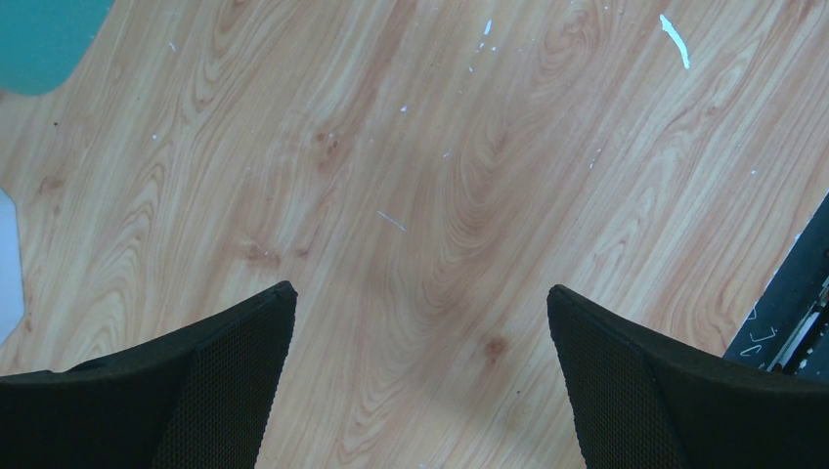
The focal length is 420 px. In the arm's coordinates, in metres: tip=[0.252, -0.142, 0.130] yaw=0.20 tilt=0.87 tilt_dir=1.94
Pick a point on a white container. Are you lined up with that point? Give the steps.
White container: pixel (13, 307)
Going straight down, the gripper lands at: (460, 265)
Gap right in the picture: about -0.347 m
Gap up in the picture: about -0.045 m
Picture right, in the arm's axes = (cos(yaw), sin(yaw)) = (cos(0.20), sin(0.20)) = (0.980, 0.199)
Picture up, in the arm's axes = (-sin(yaw), cos(yaw)) = (-0.199, 0.980)
Move = gap right * picture right + gap up * picture up = -0.347 * (0.980, 0.199) + (-0.045) * (-0.199, 0.980) = (-0.331, -0.113) m
Target = tip + move = (0.252, -0.142) + (-0.331, -0.113) = (-0.079, -0.255) m
Length of the move = sqrt((-0.331)^2 + (-0.113)^2) = 0.350 m
Lined up (within 0.02 m)? 0.350 >= 0.02, so no
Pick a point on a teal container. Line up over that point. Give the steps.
Teal container: pixel (50, 28)
Going straight down, the gripper lands at: (460, 265)
Gap right in the picture: about -0.278 m
Gap up in the picture: about 0.153 m
Picture right, in the arm's axes = (cos(yaw), sin(yaw)) = (cos(0.20), sin(0.20)) = (0.980, 0.199)
Picture up, in the arm's axes = (-sin(yaw), cos(yaw)) = (-0.199, 0.980)
Move = gap right * picture right + gap up * picture up = -0.278 * (0.980, 0.199) + 0.153 * (-0.199, 0.980) = (-0.303, 0.095) m
Target = tip + move = (0.252, -0.142) + (-0.303, 0.095) = (-0.051, -0.047) m
Length of the move = sqrt((-0.303)^2 + 0.095^2) = 0.318 m
Already lined up (within 0.02 m)? 0.318 >= 0.02, so no
